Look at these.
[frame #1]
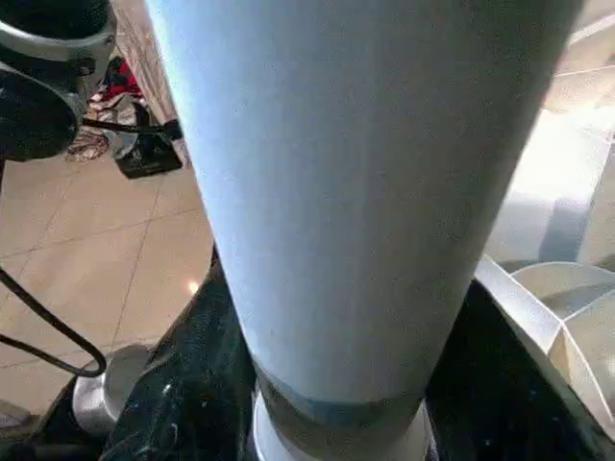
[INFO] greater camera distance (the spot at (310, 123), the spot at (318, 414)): spot at (318, 414)
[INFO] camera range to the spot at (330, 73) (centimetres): 3.4
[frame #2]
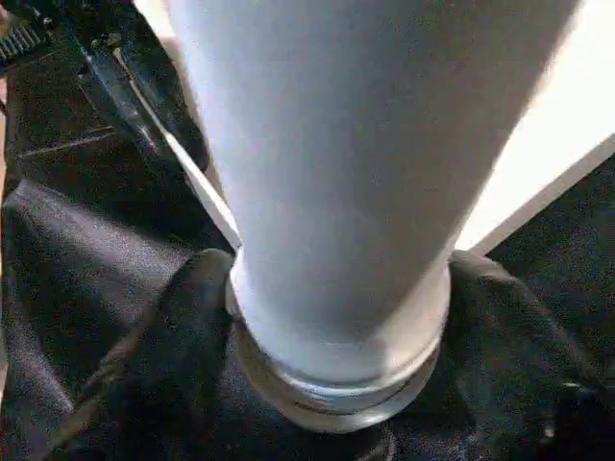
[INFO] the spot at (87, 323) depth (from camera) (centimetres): 14.1
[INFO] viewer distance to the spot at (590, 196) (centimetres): 16.0
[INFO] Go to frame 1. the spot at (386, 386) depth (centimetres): 7.0
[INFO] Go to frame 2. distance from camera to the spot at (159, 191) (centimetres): 17.2
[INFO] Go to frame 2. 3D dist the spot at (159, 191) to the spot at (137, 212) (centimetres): 1.3
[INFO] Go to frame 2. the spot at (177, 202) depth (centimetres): 16.9
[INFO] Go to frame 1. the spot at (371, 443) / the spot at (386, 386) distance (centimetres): 2.3
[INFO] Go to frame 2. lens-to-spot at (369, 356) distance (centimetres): 7.7
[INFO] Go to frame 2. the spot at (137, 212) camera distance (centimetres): 16.7
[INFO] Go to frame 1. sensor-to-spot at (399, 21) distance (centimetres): 3.1
